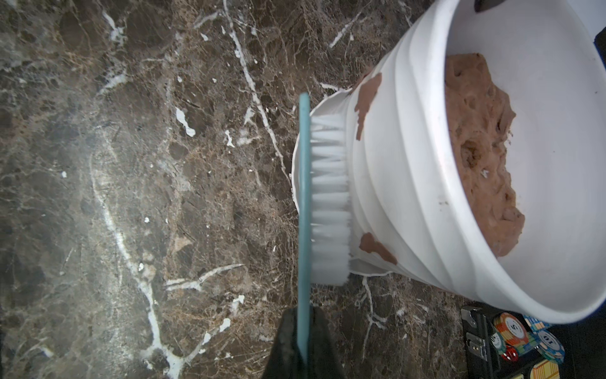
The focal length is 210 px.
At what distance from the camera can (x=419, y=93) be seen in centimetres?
9.0

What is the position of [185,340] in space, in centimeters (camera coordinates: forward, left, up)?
(20.1, 10.9, -12.9)

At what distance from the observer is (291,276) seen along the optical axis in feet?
0.789

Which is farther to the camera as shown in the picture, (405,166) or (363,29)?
(363,29)

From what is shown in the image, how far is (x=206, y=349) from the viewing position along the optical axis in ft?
0.674

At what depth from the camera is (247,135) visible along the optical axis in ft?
0.791

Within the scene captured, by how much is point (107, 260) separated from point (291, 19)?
32.5cm

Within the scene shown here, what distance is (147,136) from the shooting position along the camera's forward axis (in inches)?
8.21

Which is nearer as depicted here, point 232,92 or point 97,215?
point 97,215

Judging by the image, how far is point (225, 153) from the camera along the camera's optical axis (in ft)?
0.757

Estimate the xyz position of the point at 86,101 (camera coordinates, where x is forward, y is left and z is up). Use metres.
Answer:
(0.195, 0.198, 0.080)

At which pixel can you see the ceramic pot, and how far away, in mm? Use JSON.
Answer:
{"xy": [403, 171], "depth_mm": 103}

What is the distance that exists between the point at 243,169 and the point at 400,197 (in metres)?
0.172

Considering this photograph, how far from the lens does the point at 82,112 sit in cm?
19.4

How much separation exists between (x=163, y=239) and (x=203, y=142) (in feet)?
0.322

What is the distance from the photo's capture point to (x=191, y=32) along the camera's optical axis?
0.233 metres

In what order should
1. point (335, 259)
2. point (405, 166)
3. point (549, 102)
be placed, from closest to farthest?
point (335, 259), point (405, 166), point (549, 102)

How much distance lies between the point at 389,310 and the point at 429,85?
0.273 metres

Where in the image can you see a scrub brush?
[327, 203]
